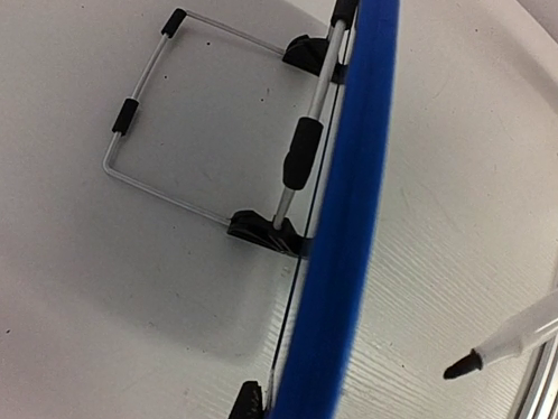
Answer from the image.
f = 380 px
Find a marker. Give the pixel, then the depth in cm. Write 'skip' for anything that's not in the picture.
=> 556,313, 6.3 centimetres
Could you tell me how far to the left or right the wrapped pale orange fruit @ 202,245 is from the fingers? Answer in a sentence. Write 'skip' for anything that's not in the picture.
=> skip
